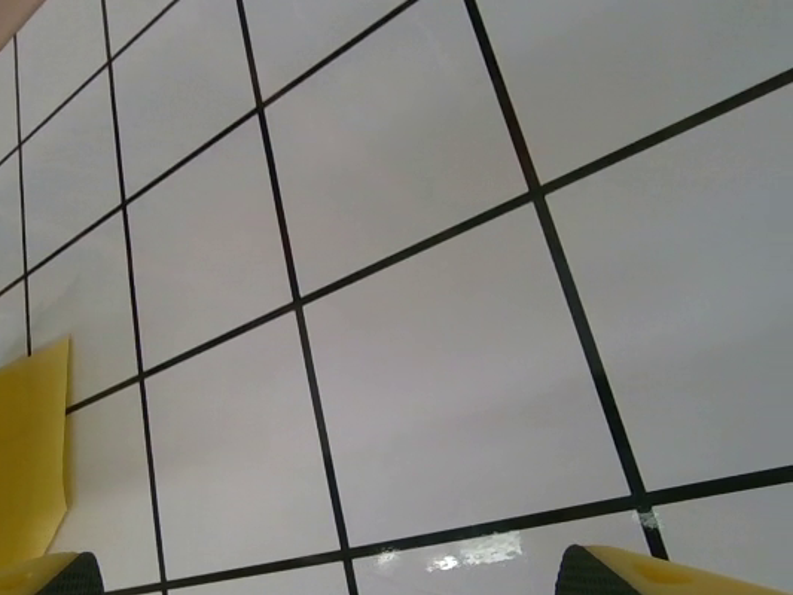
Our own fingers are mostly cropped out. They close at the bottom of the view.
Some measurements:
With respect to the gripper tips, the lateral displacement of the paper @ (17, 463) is 18.1 centimetres to the left.
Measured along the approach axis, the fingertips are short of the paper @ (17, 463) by 21.6 centimetres.
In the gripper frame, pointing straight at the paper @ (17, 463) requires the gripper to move down.
